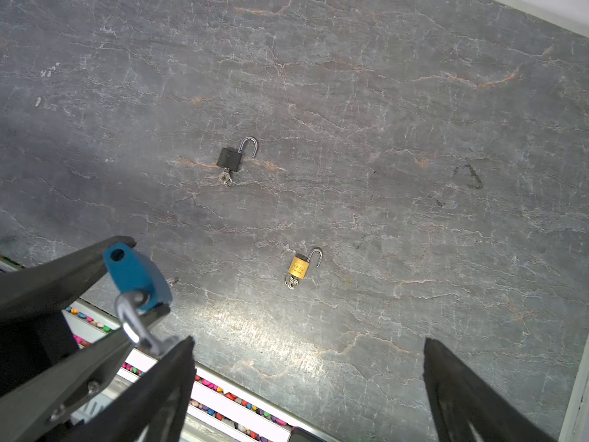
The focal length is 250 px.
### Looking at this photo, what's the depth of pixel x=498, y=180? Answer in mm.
The camera is 369 mm from pixel x=498, y=180.

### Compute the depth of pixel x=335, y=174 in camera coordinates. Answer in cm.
Depth: 38.9 cm.

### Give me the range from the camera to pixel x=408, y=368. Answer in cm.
Around 35.5 cm.

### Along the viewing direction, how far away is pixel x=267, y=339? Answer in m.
0.374 m or so.

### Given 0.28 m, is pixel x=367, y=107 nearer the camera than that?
nope

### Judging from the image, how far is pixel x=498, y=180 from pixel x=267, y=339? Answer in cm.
Looks like 42.3 cm.

